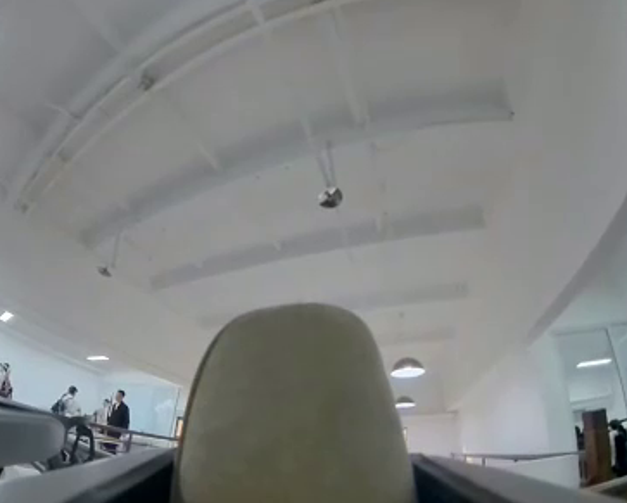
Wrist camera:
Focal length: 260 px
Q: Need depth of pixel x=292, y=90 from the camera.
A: 231 cm
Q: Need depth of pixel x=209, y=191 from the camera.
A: 290 cm
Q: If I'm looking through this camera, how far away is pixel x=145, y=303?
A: 444 cm
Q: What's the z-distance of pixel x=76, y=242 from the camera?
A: 340 cm
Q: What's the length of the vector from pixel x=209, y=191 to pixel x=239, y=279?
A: 194 cm
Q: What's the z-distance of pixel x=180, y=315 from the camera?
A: 510 cm
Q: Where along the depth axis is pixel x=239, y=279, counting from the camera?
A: 444 cm
